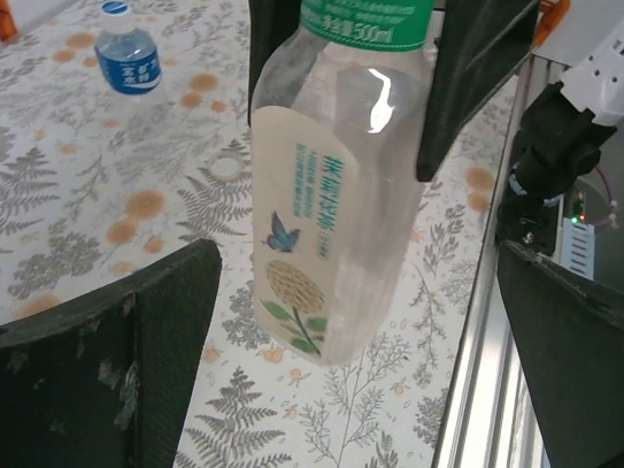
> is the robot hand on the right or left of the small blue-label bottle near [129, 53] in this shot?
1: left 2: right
2
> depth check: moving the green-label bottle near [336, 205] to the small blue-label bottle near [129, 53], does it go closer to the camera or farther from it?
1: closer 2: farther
2
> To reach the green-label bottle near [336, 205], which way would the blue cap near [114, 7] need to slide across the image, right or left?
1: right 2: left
1
